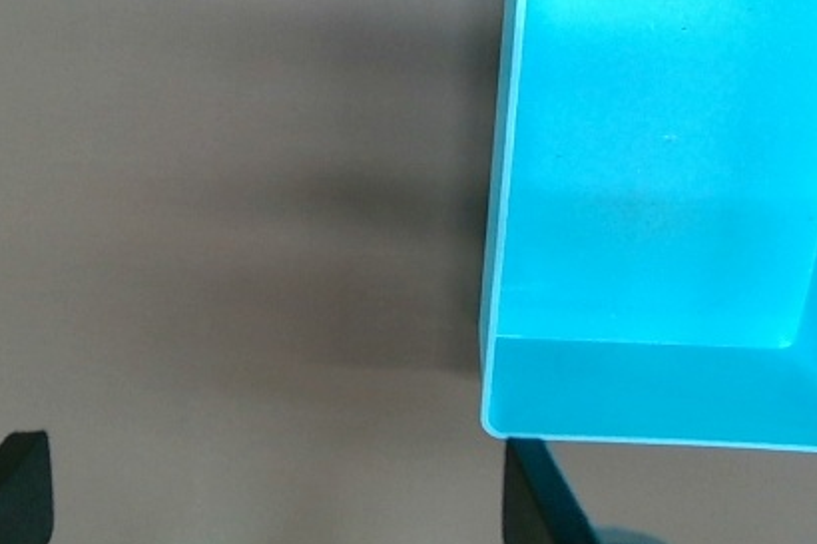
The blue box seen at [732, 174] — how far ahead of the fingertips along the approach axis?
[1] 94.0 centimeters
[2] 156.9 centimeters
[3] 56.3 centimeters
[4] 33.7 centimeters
[4]
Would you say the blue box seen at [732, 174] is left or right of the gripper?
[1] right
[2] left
[1]
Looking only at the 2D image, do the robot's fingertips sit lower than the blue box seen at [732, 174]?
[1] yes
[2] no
[1]
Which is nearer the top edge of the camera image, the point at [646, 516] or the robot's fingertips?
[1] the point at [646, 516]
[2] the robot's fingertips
[2]
